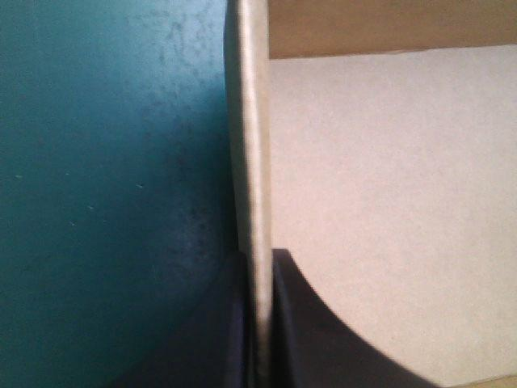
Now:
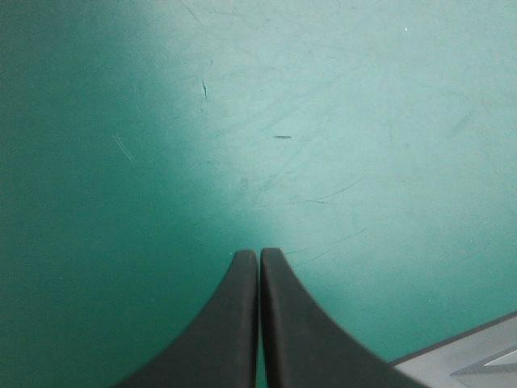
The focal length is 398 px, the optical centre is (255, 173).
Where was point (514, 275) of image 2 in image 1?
out of view
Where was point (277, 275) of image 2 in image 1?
on the gripper
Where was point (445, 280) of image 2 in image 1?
out of view
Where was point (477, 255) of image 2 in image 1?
out of view
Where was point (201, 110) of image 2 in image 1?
out of view
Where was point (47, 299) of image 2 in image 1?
out of view
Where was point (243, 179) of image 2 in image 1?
out of view
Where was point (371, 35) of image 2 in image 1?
out of view
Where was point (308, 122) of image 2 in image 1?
out of view
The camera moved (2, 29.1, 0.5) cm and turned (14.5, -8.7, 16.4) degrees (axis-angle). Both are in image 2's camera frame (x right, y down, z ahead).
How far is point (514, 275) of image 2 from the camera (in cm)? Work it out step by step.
Same point in image 1: out of view, so can't triangulate
Depth by eye ≈ 20.9 cm
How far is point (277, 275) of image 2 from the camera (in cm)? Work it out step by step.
Same point in image 1: it moves with the camera, so can't triangulate
Depth by eye ≈ 9.8 cm
